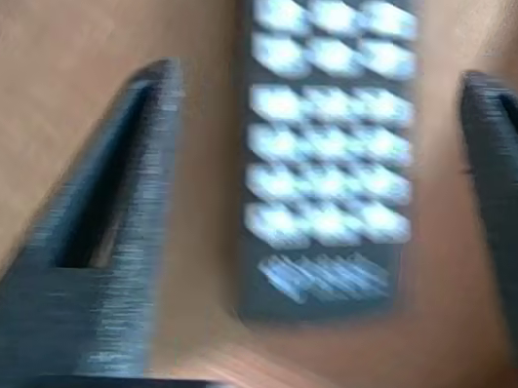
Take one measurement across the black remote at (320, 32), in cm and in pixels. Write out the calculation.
Physical span ≈ 5.2 cm
Opposite edges: (242, 30), (415, 35)
Span in pixels = √((415 - 242)² + (35 - 30)²) = 173 px
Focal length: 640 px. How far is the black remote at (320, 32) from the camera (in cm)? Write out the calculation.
Distance from the camera = focal length · physical span / span in pixels = 640 · 5.2 / 173 = 19.2 cm
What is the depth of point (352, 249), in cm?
18.7
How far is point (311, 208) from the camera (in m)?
0.182
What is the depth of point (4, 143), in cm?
18.6
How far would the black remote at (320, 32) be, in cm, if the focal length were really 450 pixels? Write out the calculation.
Distance from the camera = focal length · physical span / span in pixels = 450 · 5.2 / 173 = 13.5 cm
